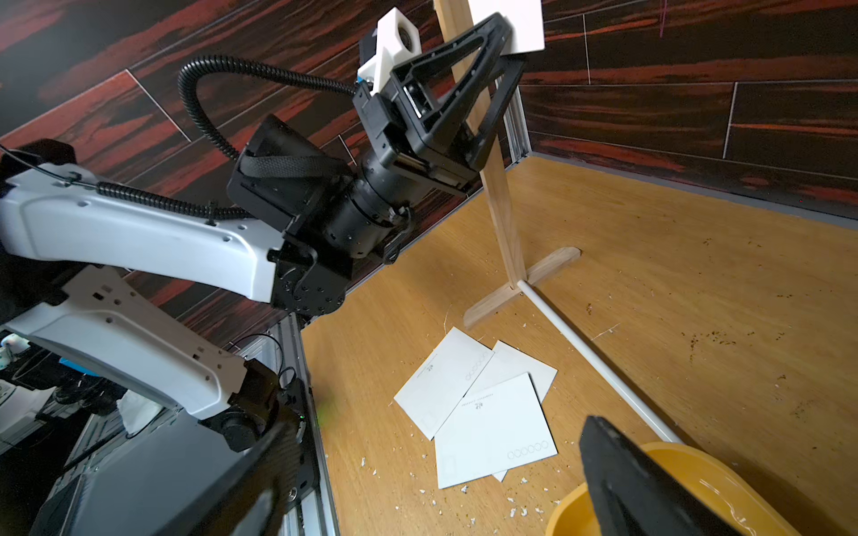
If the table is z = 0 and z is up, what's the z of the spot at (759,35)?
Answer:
about 8.0 in
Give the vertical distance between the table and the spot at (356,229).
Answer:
about 11.3 in
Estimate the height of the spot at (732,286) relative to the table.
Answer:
about 0.0 in
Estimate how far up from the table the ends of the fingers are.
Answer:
about 11.7 in
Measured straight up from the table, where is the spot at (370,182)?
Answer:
about 12.3 in
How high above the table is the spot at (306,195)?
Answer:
about 12.8 in
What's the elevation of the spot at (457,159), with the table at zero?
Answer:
about 12.0 in
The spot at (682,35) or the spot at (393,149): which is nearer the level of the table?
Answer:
the spot at (682,35)
